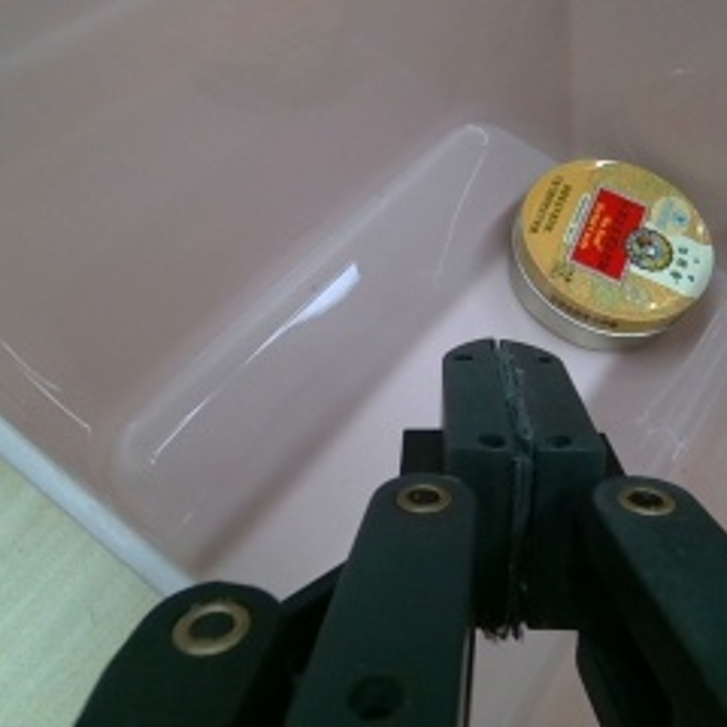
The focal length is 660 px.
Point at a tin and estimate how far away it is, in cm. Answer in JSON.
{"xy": [616, 252], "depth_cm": 22.1}
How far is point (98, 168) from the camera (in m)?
0.13
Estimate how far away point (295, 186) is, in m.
0.20
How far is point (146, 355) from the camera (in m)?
0.19
